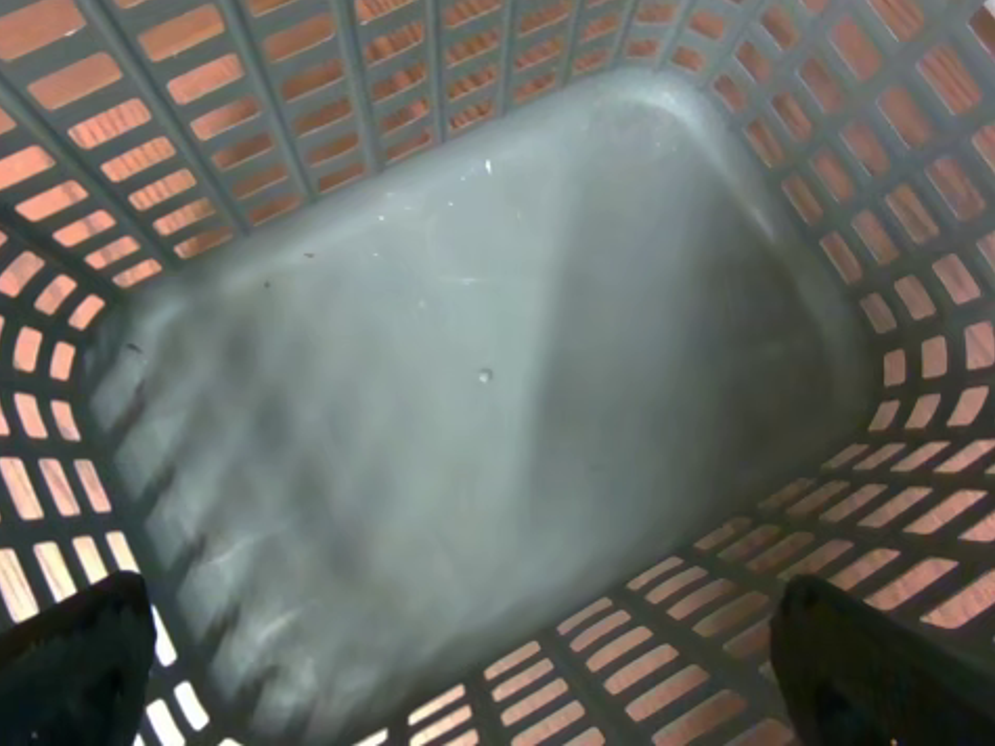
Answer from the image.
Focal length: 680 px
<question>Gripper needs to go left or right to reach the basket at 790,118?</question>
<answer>right</answer>
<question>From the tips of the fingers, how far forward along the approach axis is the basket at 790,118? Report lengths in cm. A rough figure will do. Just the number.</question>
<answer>27</answer>
